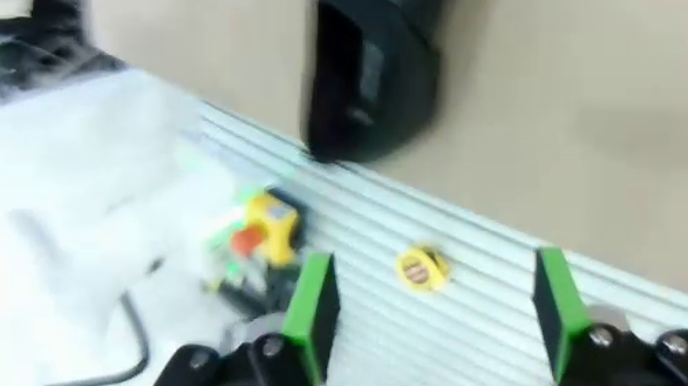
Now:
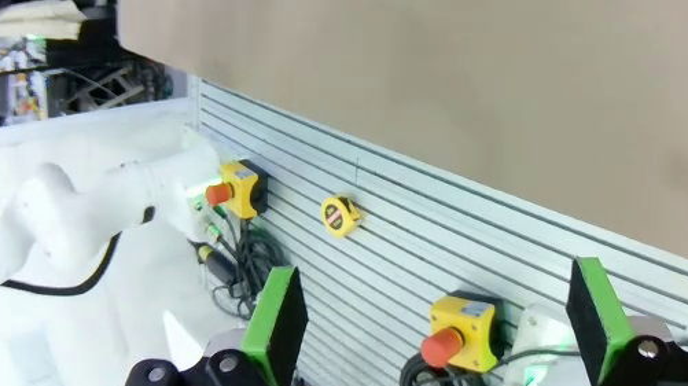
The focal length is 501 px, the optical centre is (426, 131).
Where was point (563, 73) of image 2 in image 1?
out of view
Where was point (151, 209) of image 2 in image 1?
[160, 257]
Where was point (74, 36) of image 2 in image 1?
[27, 13]
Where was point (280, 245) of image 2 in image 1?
hidden
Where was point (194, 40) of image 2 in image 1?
[218, 58]
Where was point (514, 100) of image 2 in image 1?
out of view
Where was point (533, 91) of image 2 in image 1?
out of view
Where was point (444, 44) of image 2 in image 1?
out of view
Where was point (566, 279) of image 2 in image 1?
out of view
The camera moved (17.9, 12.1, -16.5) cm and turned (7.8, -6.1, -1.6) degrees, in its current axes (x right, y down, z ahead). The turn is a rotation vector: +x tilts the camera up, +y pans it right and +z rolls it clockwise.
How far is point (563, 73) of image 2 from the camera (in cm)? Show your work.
In image 1: out of view, so can't triangulate
Depth ≈ 35.1 cm
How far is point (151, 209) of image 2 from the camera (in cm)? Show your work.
In image 1: (160, 257)
Lens distortion: too large to triangulate
Depth ≈ 82.0 cm
